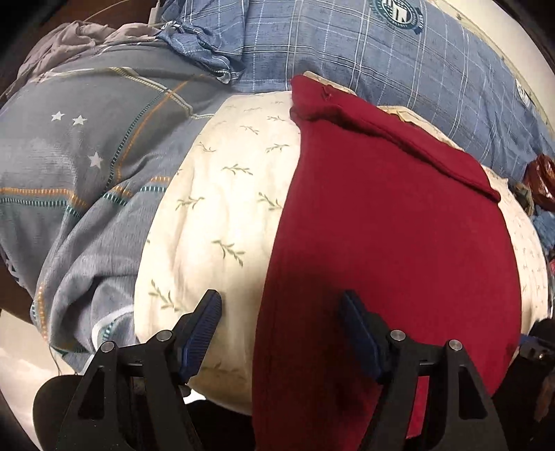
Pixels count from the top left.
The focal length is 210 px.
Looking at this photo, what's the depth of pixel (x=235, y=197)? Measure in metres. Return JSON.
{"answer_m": 0.168}
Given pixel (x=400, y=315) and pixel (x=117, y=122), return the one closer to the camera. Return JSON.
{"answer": "pixel (x=400, y=315)"}
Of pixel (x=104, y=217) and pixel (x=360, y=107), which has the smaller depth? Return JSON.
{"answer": "pixel (x=104, y=217)"}
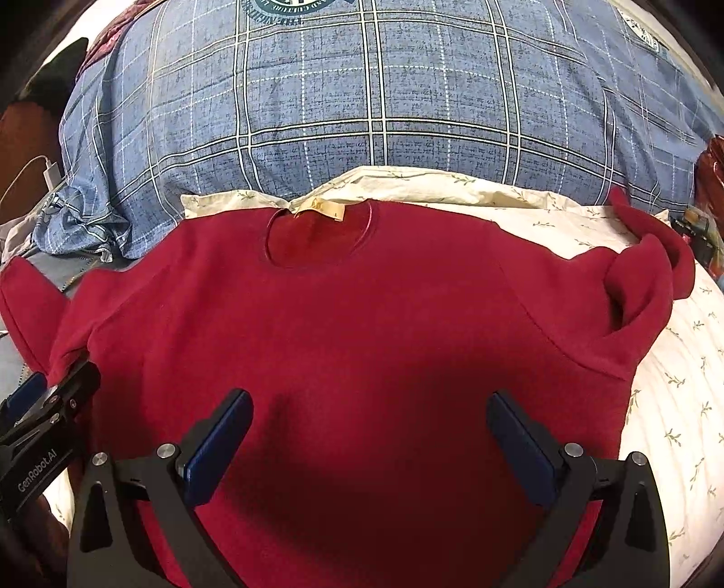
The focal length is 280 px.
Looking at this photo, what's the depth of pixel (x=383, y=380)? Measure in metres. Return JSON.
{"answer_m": 0.137}
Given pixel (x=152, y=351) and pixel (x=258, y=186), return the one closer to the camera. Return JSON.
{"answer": "pixel (x=152, y=351)"}
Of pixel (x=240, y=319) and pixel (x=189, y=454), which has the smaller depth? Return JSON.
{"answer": "pixel (x=189, y=454)"}
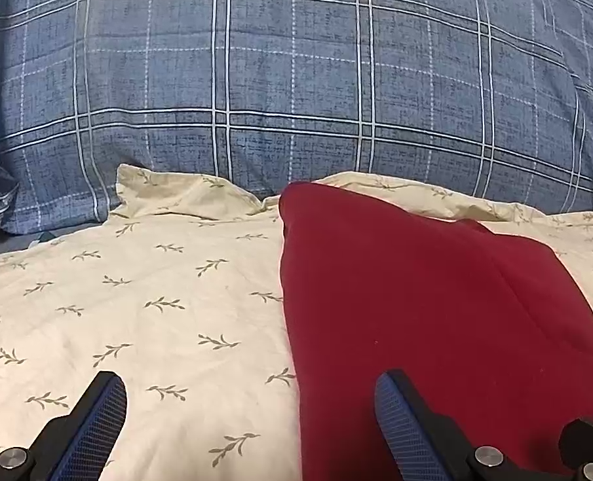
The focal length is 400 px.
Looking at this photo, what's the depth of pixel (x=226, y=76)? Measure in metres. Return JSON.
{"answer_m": 0.398}
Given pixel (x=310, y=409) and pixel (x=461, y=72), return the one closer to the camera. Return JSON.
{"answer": "pixel (x=310, y=409)"}
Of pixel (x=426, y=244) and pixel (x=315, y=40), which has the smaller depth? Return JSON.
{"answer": "pixel (x=426, y=244)"}
